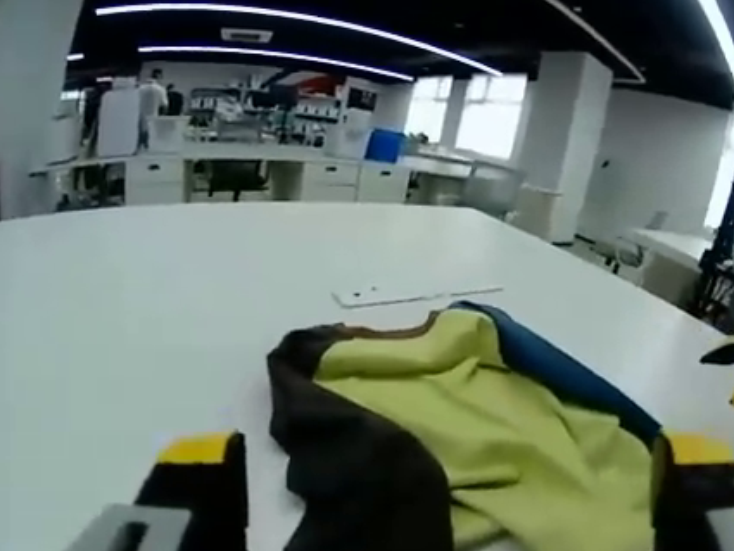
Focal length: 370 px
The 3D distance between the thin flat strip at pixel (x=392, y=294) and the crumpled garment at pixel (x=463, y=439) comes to 29.8 cm.
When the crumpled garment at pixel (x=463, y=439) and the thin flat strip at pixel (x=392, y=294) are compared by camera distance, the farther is the thin flat strip.
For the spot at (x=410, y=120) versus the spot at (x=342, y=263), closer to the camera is the spot at (x=342, y=263).
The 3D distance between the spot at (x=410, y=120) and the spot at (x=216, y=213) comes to 671.6 cm.
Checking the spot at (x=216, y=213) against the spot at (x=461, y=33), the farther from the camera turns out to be the spot at (x=461, y=33).
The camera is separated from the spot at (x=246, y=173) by 305.5 cm.
